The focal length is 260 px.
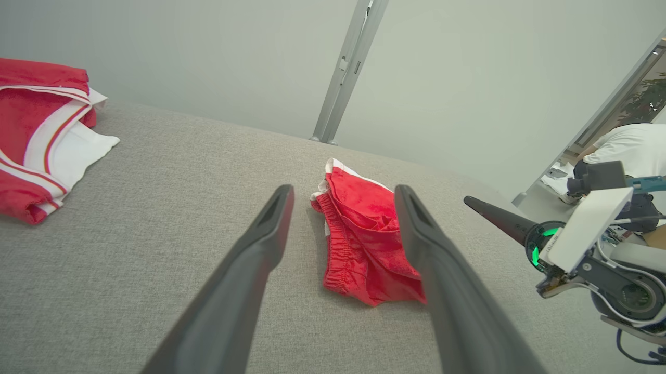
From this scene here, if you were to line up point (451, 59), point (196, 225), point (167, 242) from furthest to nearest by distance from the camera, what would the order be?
point (451, 59), point (196, 225), point (167, 242)

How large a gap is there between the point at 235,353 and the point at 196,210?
0.244 metres

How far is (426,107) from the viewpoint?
2.761 ft

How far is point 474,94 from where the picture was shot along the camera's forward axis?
84.0 centimetres

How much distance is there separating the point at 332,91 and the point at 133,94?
1.741ft

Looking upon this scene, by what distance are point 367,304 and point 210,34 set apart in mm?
676

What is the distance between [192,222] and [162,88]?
1.869ft

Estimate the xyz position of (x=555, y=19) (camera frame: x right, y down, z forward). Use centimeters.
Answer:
(68.6, -48.9, 73.4)

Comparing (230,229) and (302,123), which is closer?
(230,229)

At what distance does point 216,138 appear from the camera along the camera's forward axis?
1.289ft

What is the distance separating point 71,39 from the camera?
0.542 m

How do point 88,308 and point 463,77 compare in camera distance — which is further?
point 463,77

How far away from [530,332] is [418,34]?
2.367 ft

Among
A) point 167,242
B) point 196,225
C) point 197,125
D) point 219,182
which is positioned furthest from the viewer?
point 197,125

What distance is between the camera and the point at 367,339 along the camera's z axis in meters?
0.230

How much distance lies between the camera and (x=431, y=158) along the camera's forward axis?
3.187 feet

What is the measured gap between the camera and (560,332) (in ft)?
1.075

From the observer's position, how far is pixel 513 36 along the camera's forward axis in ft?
2.446

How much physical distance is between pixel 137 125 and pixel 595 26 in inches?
50.13

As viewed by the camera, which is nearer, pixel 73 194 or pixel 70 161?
pixel 73 194

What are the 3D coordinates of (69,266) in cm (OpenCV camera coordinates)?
(-20.6, 6.9, 18.8)

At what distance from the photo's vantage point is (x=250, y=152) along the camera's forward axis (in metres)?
0.391

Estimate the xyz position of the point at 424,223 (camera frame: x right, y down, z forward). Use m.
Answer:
(0.030, 0.015, 0.083)
